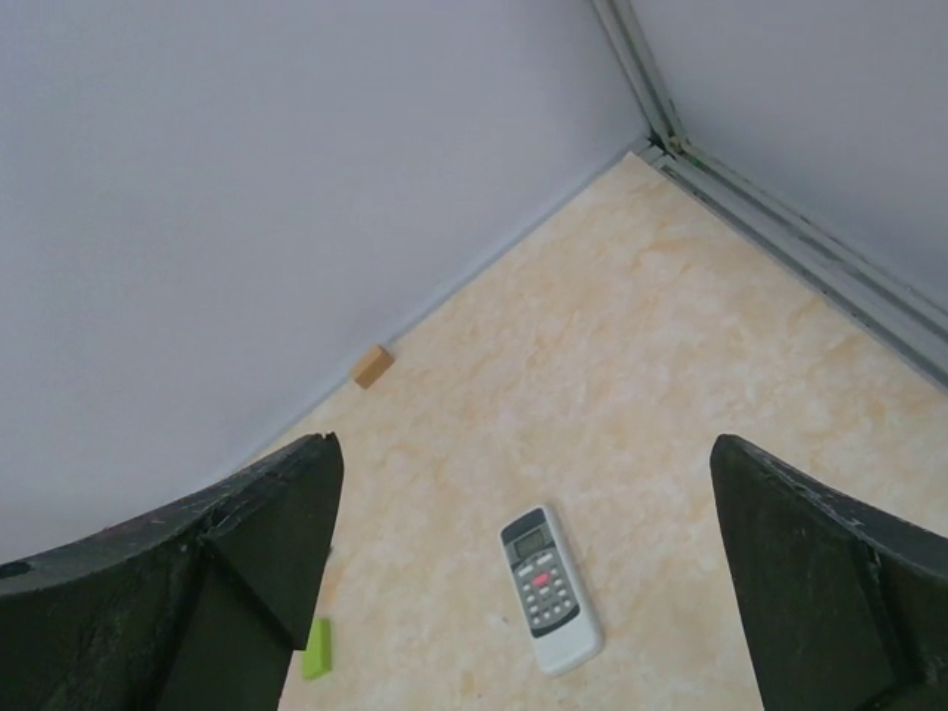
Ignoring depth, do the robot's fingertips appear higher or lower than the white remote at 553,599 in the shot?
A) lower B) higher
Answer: B
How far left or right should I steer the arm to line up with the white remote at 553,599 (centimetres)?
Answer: 1.6 centimetres right
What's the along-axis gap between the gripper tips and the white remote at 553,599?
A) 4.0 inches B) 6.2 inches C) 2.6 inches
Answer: A
